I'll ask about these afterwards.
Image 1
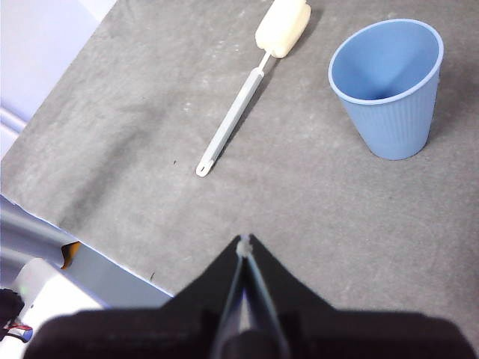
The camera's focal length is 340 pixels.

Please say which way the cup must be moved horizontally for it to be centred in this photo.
left
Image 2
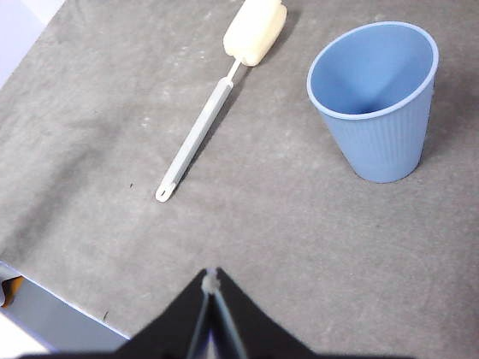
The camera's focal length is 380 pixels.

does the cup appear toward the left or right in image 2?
right
